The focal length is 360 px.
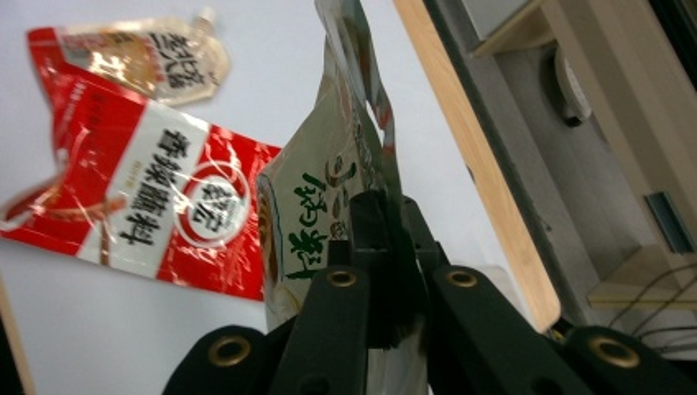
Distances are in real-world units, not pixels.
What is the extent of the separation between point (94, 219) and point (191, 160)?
0.094m

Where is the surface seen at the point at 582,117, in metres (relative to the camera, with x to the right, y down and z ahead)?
(1.100, -0.372, 1.660)

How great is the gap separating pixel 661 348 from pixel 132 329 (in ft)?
5.878

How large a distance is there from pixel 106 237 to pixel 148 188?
2.05 inches

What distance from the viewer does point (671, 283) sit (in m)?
1.209

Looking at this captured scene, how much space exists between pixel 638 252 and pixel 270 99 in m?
1.950

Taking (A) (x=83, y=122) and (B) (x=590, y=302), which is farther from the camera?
(B) (x=590, y=302)

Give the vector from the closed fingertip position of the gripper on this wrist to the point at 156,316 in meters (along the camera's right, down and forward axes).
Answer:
(-0.168, 0.093, 0.183)

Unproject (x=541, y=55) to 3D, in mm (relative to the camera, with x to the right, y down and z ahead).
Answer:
(978, -716, 1789)

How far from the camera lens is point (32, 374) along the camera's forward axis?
0.255m

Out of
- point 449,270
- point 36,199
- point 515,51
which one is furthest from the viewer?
point 515,51

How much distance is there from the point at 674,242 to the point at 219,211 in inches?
57.83

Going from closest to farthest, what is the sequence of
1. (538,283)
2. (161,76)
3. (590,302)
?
(161,76) < (538,283) < (590,302)

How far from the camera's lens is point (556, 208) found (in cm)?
152.0

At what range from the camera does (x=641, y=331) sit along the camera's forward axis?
138.5 cm

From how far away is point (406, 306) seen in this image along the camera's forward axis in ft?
0.248

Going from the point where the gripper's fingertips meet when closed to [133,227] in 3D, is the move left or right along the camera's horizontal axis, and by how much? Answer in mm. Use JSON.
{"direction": "left", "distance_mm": 190}

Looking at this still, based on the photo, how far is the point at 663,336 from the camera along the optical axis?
1.338 meters

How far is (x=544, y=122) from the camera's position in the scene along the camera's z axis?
1.644 m

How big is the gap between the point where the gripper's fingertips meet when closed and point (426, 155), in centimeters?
37.8

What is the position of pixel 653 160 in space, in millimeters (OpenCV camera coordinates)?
(995, -119, 1153)

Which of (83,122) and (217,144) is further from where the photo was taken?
(217,144)

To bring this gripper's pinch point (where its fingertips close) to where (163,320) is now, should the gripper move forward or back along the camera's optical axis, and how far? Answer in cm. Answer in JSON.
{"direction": "forward", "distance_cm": 18.5}

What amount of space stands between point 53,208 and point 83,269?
2.07 inches

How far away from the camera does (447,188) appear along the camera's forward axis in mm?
474

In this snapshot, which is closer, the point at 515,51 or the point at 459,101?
the point at 459,101

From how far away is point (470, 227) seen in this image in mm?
473
